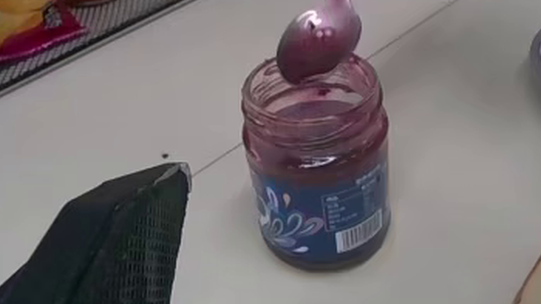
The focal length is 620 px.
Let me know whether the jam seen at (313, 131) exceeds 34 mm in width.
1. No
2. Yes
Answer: 2
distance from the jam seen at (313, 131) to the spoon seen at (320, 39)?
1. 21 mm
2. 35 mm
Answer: 2
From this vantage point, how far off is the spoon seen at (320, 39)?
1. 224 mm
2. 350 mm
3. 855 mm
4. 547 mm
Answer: 1
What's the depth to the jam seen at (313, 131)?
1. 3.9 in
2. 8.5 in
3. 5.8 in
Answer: 2
